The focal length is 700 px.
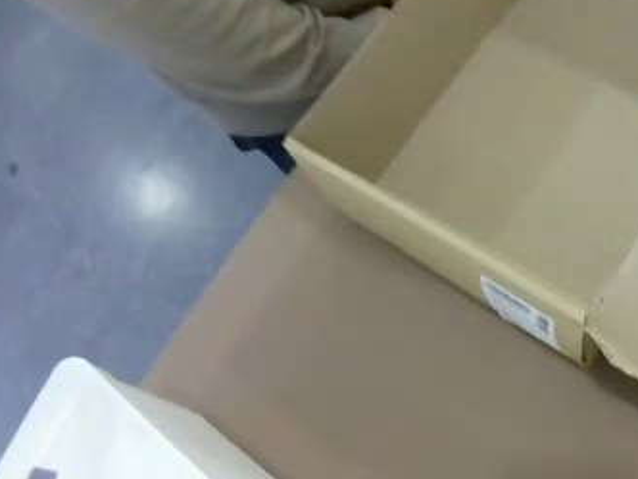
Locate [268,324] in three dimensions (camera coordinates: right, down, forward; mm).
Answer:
(-39, 64, 527)

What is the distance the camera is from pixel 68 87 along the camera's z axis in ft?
7.22

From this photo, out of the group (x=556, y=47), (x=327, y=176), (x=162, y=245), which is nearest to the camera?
(x=327, y=176)

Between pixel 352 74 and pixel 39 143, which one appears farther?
pixel 39 143

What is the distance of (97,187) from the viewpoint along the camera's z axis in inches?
78.16

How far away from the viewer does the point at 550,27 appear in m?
0.53

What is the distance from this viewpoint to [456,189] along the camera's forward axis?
507 mm

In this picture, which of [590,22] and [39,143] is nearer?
[590,22]

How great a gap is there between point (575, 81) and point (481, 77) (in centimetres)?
7.5

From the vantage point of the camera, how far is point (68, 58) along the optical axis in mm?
2264

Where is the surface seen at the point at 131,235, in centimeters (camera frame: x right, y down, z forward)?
(-51.5, -1.4, 187.2)

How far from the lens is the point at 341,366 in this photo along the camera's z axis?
19.45 inches

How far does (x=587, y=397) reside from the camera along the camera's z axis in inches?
16.65

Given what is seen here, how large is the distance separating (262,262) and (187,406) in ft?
0.42

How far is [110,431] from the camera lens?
1.449 ft

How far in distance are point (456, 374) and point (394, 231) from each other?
0.353 ft

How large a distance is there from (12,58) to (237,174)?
1.24 metres
